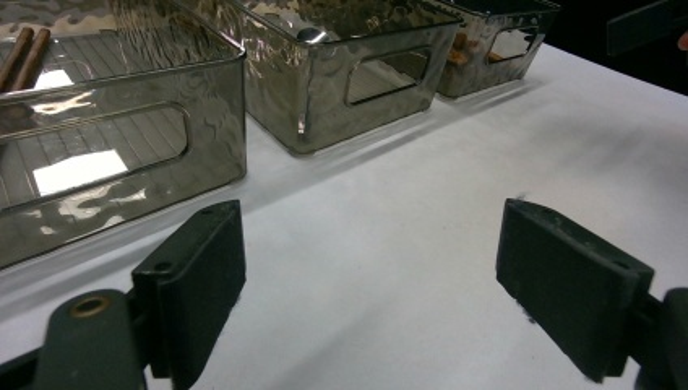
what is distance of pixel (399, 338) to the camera ~6 inches
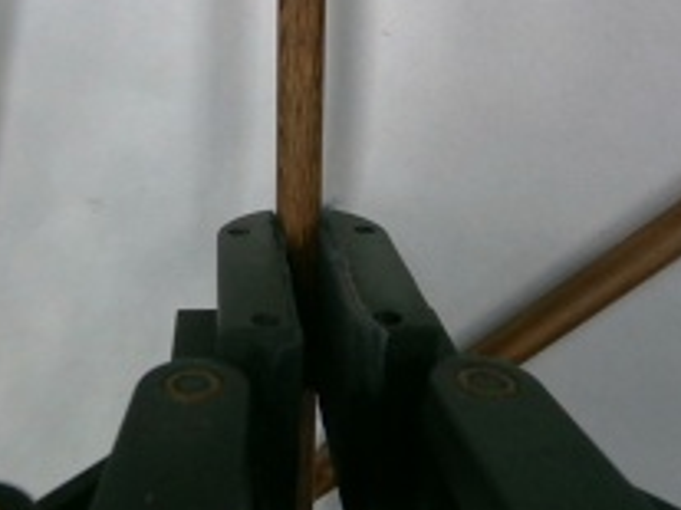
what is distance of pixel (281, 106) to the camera ~4 inches
